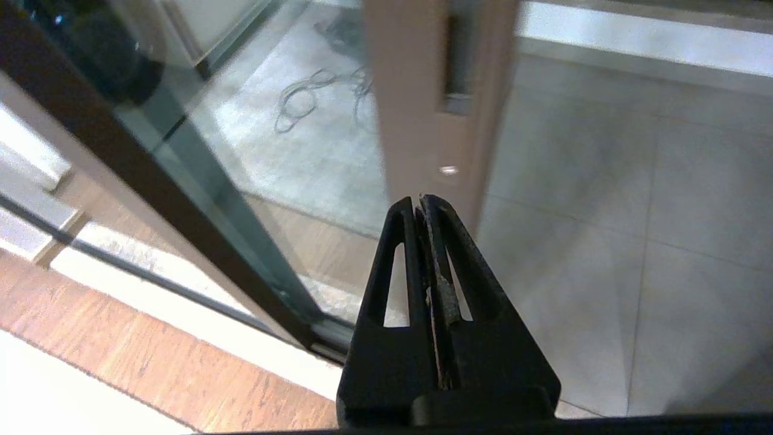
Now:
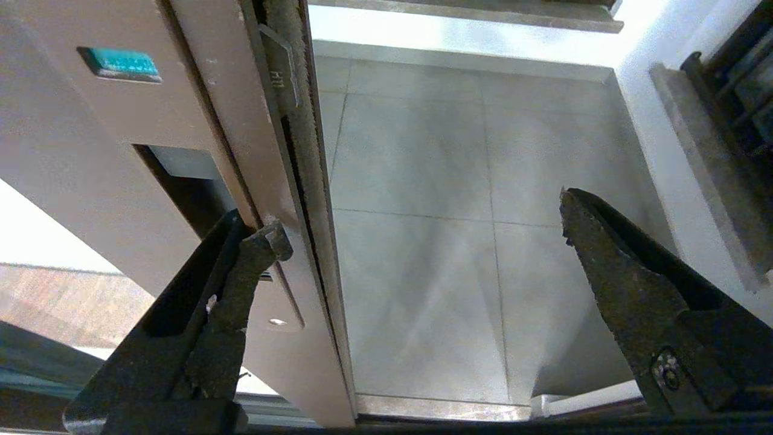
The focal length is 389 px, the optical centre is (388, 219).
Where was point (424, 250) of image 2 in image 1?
[563, 249]
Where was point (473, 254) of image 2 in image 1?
[616, 265]
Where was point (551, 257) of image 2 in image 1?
[708, 290]
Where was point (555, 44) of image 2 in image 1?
[771, 57]
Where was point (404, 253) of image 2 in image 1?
[541, 247]
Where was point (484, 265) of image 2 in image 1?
[625, 279]
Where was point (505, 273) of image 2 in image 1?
[648, 293]
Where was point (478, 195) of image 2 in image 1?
[634, 207]
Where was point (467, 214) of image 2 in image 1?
[617, 224]
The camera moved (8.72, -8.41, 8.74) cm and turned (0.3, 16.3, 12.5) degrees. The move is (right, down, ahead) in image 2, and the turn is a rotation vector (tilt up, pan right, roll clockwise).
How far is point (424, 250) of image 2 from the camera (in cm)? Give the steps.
Match in image 1: (563, 249)
Lens distortion: small
Without the rotation = (563, 249) rotated by (-0.3, -16.3, -12.5) degrees = (445, 225)
Disparity in y = 225 - 250 = -25 px
Pixels from centre = 225 - 219 = 6 px
Depth = (focal length * move down - pixels from centre * move ahead) / disparity = (389 * (-8.41) - 6 * 8.74) / (-25) = (-3271.49 - 52.44) / (-25) = -3323.93 / (-25) = 133.0 cm
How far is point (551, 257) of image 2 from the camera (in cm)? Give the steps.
Match in image 1: (708, 290)
Lens distortion: small
Without the rotation = (708, 290) rotated by (-0.3, -16.3, -12.5) degrees = (561, 232)
Disparity in y = 232 - 257 = -25 px
Pixels from centre = 232 - 219 = 13 px
Depth = (focal length * move down - pixels from centre * move ahead) / disparity = (389 * (-8.41) - 13 * 8.74) / (-25) = (-3271.49 - 113.62) / (-25) = -3385.11 / (-25) = 135.4 cm
